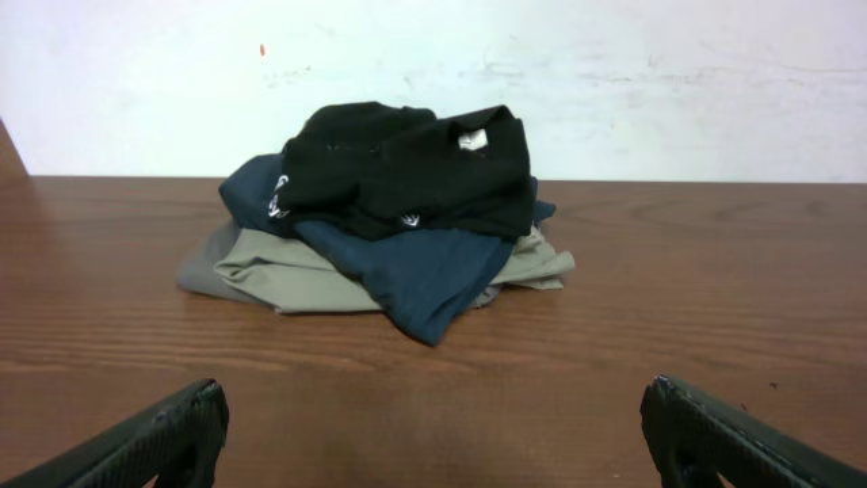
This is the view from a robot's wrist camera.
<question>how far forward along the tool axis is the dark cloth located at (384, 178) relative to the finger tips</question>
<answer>Roughly 11 inches ahead of the tips.</answer>
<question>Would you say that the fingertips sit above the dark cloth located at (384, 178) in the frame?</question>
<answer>No.</answer>
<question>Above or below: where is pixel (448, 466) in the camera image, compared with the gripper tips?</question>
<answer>In the camera image, pixel (448, 466) is below the gripper tips.</answer>
